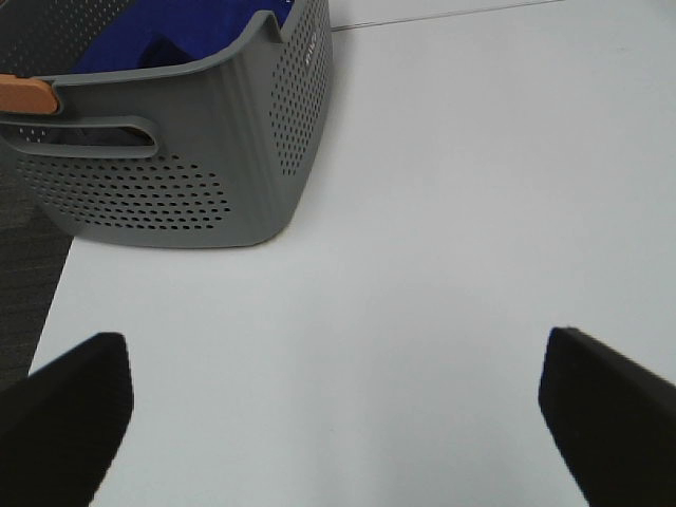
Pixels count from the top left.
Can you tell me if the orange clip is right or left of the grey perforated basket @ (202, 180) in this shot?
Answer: left
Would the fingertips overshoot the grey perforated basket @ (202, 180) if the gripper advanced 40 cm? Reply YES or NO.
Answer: YES
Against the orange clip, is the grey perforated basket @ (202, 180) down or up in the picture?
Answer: down
